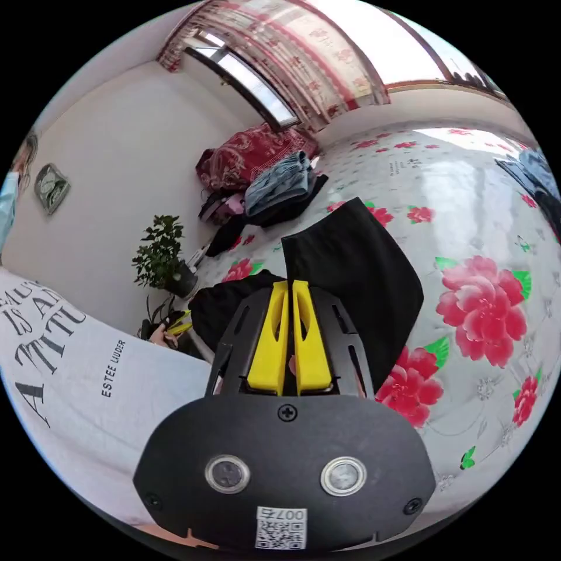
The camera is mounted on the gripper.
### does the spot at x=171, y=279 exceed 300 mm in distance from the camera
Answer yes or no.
Yes

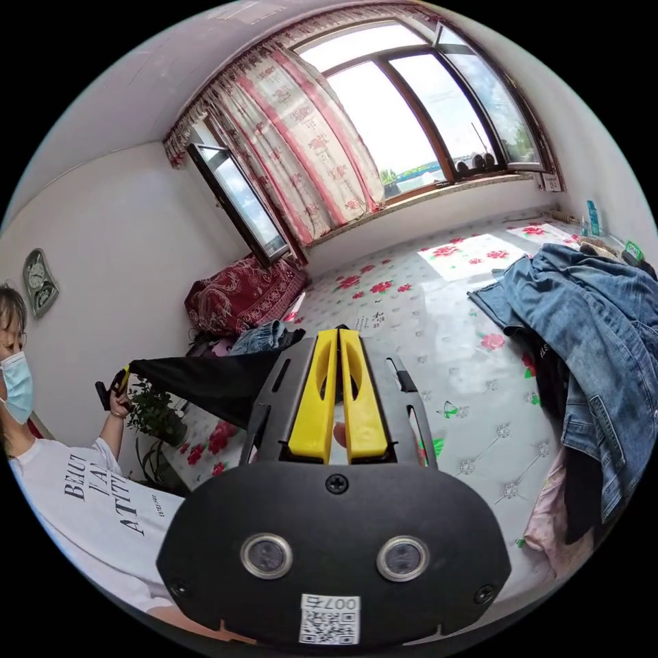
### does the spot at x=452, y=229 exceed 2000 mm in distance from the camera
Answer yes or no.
No

